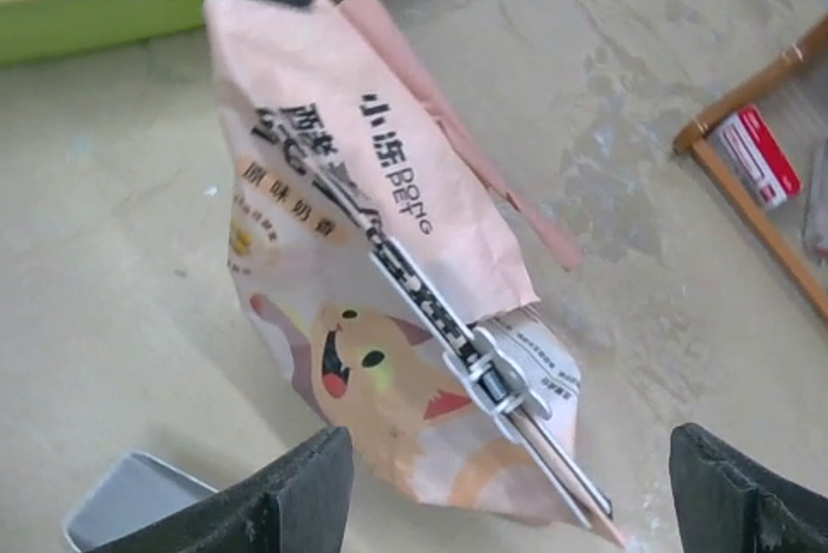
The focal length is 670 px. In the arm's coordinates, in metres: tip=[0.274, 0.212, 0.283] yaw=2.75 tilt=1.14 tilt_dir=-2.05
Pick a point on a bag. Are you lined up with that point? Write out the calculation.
Bag: at (305, 71)
Where the gripper would land if lowered vertically: (450, 483)
Error right in the picture ≈ -0.069 m
Error up in the picture ≈ 0.170 m
Picture right, in the arm's axes = (cos(yaw), sin(yaw)) = (cos(2.75), sin(2.75)) = (-0.924, 0.382)
Picture up, in the arm's axes = (-sin(yaw), cos(yaw)) = (-0.382, -0.924)
Move = error right · picture right + error up · picture up = -0.069 · (-0.924, 0.382) + 0.170 · (-0.382, -0.924) = (-0.001, -0.183) m
Target = tip + move = (0.274, 0.212) + (-0.001, -0.183) = (0.273, 0.029) m
Length of the move = √((-0.001)² + (-0.183)²) = 0.183 m
Lined up (within 0.02 m)? 0.183 ≥ 0.02, so no
